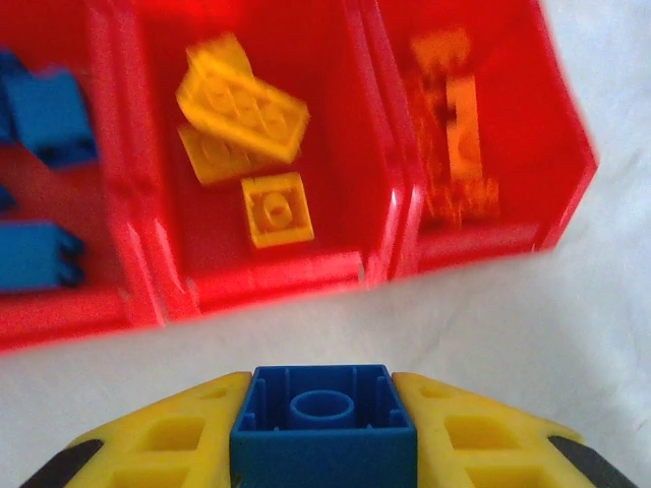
> Report the depth value at point [89, 250]. (in centimetres) Write numbers in words.
twenty-two centimetres
> Depth estimate for point [502, 168], please. (in centimetres) Write numbers in words.
twenty-eight centimetres
> Which would the camera see as farther away: point [187, 42] or point [508, 282]?
point [508, 282]
> Depth-wise, how much farther is point [182, 221] than point [123, 211] (centimetres)? Write numbers in words.
seven centimetres
> distance camera point [166, 229]
(in centimetres) Write numbers in words.
seventeen centimetres
> Straight-line distance, point [123, 211] to point [502, 168] (centimetres)? Write numbers in words.
twenty-five centimetres
